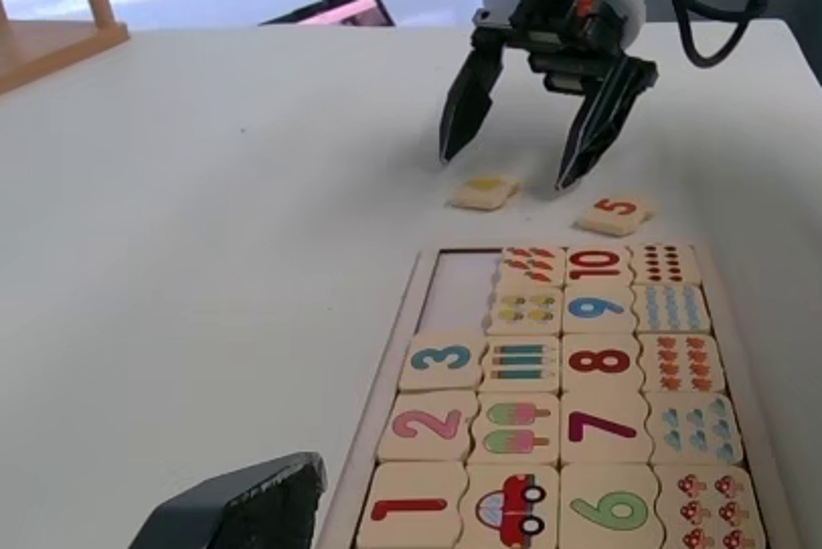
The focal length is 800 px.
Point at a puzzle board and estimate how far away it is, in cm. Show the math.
Position in the image: (563, 434)
Opposite edges: (364, 414), (761, 423)
Size in the image = sqrt((761 - 364)^2 + (423 - 414)^2) = 397 px
True size ≈ 12.9 cm
Distance = focal length * true size / size in the image = 800 * 12.9 / 397 = 26.0 cm
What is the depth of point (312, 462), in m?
0.103
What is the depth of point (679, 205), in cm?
39.6
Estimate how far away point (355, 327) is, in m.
0.315
